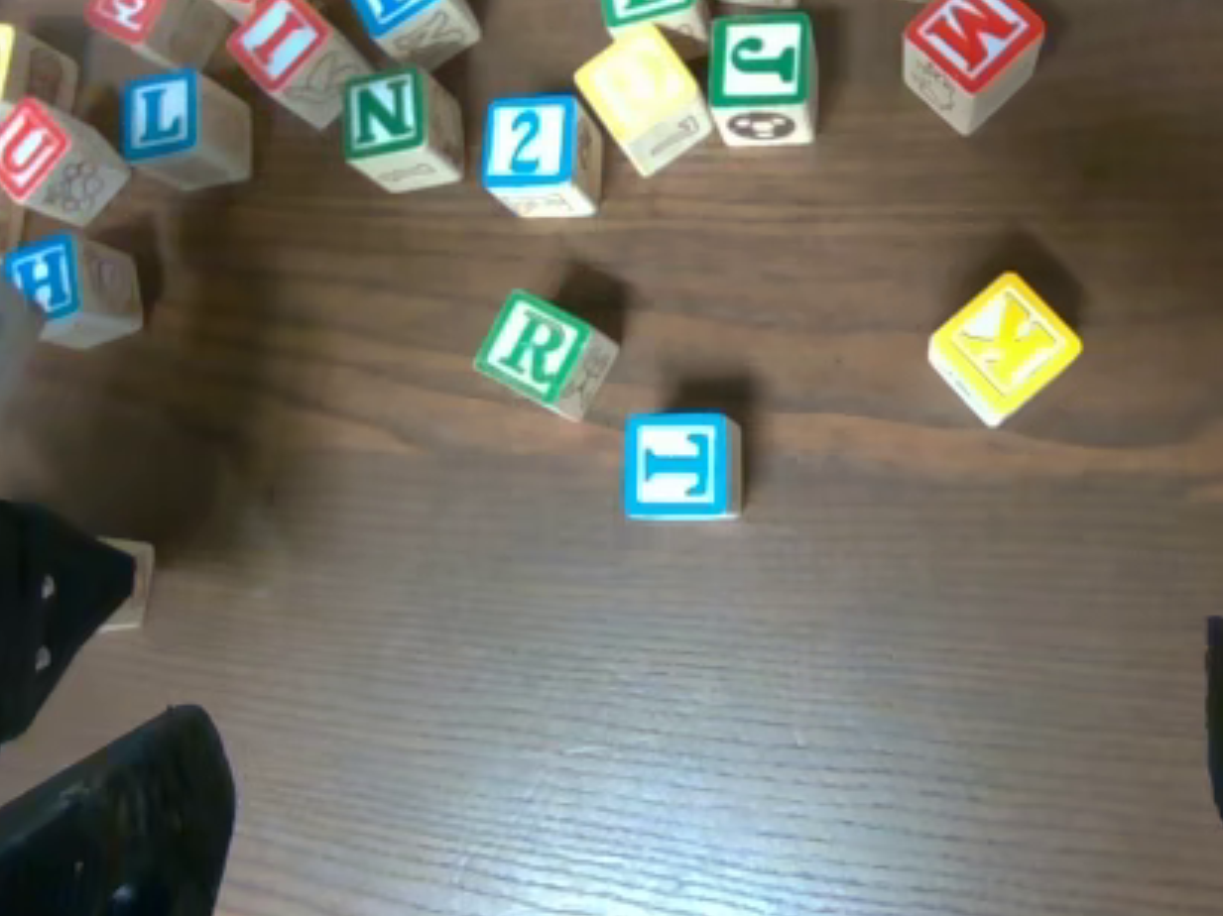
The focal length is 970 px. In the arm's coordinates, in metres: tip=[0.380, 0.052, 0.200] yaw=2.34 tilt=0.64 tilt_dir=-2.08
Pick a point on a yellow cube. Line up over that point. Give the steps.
Yellow cube: at (638, 87)
Spot straight below the gripper: (834, 648)
Gap right in the image ~ -0.054 m
Gap up in the image ~ 0.171 m
Image right, in the arm's axes = (cos(yaw), sin(yaw)) = (cos(2.34), sin(2.34)) = (-0.696, 0.718)
Image up, in the arm's axes = (-sin(yaw), cos(yaw)) = (-0.718, -0.696)
Move = gap right * image right + gap up * image up = -0.054 * (-0.696, 0.718) + 0.171 * (-0.718, -0.696) = (-0.085, -0.158) m
Target = tip + move = (0.380, 0.052) + (-0.085, -0.158) = (0.295, -0.106) m
Distance to move = sqrt((-0.085)**2 + (-0.158)**2) = 0.179 m
Lined up before moving (within 0.02 m)? 0.179 >= 0.02, so no
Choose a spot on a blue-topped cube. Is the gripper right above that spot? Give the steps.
Blue-topped cube: at (685, 444)
Spot straight below the gripper: (834, 648)
Gap right in the image ~ -0.040 m
Gap up in the image ~ 0.059 m
Image right, in the arm's axes = (cos(yaw), sin(yaw)) = (cos(2.34), sin(2.34)) = (-0.696, 0.718)
Image up, in the arm's axes = (-sin(yaw), cos(yaw)) = (-0.718, -0.696)
Move = gap right * image right + gap up * image up = -0.040 * (-0.696, 0.718) + 0.059 * (-0.718, -0.696) = (-0.015, -0.070) m
Target = tip + move = (0.380, 0.052) + (-0.015, -0.070) = (0.365, -0.018) m
Distance to move = sqrt((-0.015)**2 + (-0.070)**2) = 0.072 m
Lined up (within 0.02 m)? 0.072 >= 0.02, so no
